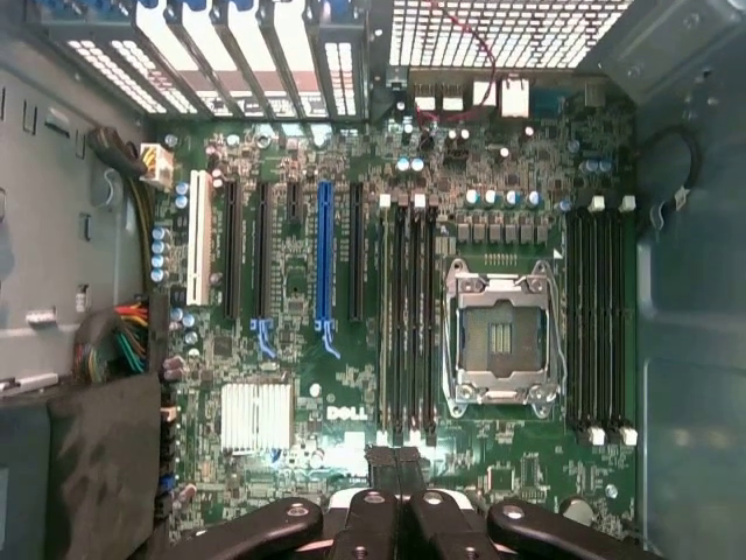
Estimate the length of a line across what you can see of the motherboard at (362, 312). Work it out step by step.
Actual size ~ 30.5 cm
Opposite edges: (172, 313), (634, 312)
Apparent size = sqrt((634 - 172)**2 + (313 - 312)**2) = 462 px
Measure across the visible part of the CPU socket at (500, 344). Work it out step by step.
Actual size ~ 8.4 cm
Opposite edges: (500, 274), (500, 404)
Apparent size = 404 - 274 = 130 px
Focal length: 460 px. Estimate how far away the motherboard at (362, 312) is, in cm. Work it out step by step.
Depth = focal length * actual size / apparent size = 460 * 30.5 / 462 = 30.4 cm
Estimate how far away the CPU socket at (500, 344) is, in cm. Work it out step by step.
Depth = focal length * actual size / apparent size = 460 * 8.4 / 130 = 29.7 cm
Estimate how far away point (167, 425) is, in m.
0.296
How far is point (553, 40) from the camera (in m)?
0.243
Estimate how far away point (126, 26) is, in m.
0.202
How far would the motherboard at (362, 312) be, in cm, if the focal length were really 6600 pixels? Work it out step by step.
Depth = focal length * actual size / apparent size = 6600 * 30.5 / 462 = 435.7 cm
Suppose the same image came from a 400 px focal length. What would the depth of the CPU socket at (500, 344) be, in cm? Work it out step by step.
Depth = focal length * actual size / apparent size = 400 * 8.4 / 130 = 25.8 cm
